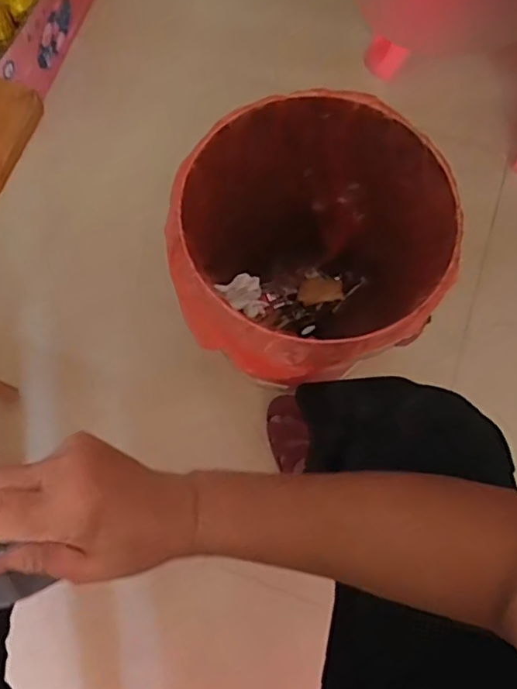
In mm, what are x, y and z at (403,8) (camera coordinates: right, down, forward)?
(310, -727, 1289)

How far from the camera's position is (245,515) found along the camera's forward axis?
324mm

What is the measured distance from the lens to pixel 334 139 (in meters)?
0.741

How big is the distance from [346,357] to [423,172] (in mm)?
250

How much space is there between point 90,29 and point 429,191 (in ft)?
3.022

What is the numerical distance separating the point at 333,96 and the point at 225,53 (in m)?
0.600

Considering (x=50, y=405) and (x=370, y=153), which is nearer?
(x=370, y=153)

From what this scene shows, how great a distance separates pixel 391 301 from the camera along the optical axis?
84.6 cm

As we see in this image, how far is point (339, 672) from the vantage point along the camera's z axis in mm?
434

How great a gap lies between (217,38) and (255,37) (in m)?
0.093

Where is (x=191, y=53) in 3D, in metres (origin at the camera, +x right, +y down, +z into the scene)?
(-0.141, -0.606, 1.213)

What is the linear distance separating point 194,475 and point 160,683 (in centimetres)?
56.7

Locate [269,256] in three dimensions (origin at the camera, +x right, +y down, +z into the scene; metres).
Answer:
(0.015, -0.134, 0.901)

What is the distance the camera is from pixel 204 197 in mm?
740

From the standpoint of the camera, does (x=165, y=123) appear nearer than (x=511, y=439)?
No

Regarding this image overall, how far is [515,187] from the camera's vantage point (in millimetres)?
1030

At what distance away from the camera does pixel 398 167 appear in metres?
0.733

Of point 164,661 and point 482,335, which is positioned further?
point 482,335

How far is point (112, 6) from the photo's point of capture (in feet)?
3.976

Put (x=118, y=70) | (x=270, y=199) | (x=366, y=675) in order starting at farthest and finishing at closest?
(x=118, y=70) → (x=270, y=199) → (x=366, y=675)

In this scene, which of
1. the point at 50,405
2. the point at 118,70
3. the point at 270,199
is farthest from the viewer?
the point at 118,70

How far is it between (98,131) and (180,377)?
74.6 centimetres

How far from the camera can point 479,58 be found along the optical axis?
42.21 inches
